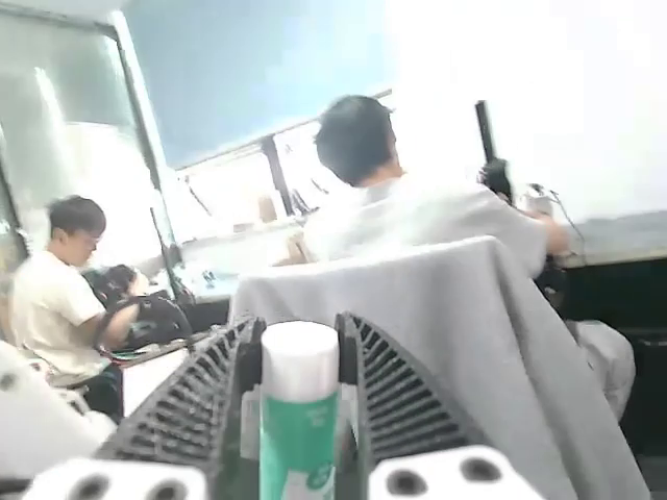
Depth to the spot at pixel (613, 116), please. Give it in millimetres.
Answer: approximately 1558 millimetres
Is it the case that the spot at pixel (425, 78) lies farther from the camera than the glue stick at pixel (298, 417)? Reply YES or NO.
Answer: YES
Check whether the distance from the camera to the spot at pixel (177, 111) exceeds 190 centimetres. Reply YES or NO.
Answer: YES
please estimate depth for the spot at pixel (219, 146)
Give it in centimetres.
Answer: approximately 266.5 centimetres
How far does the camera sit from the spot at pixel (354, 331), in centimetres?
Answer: approximately 12.1 centimetres
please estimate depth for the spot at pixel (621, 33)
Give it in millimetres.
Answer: approximately 1512 millimetres
